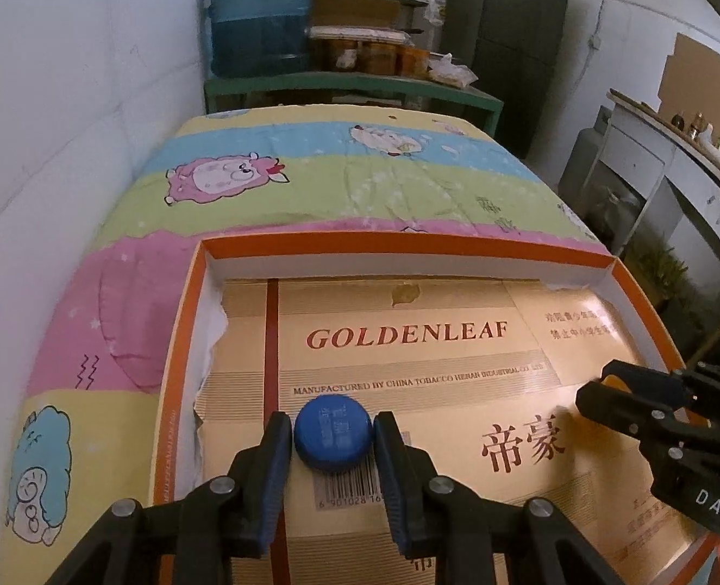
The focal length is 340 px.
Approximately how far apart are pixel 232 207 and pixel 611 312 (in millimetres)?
307

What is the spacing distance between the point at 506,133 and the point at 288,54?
164.2 cm

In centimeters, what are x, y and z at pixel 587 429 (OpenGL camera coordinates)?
(12.2, -6.6, -13.5)

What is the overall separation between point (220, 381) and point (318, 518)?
7.2cm

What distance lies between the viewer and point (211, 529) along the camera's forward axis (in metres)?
0.052

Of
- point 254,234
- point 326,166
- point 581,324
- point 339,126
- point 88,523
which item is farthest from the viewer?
point 339,126

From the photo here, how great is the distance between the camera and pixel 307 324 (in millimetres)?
165

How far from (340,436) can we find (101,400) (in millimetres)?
119

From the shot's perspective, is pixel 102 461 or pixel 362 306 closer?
pixel 102 461

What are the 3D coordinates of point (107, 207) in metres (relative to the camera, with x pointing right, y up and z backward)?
(-0.237, 0.092, -0.246)

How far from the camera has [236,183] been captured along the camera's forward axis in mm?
271

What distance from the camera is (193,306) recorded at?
13.8 cm

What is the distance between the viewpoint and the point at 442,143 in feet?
1.339

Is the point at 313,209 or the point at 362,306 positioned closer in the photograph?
the point at 362,306

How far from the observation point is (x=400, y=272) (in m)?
0.194

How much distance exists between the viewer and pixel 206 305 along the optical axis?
0.508 feet

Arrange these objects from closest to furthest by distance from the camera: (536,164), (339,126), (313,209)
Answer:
(313,209), (339,126), (536,164)

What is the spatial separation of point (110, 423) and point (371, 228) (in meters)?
0.201

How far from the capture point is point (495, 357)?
16.3 cm

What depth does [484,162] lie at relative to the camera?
1.264 ft

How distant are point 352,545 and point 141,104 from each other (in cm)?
48.1

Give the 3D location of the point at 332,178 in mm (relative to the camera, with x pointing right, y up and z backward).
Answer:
(-23, 103, -287)

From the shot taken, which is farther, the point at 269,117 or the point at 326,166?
the point at 269,117
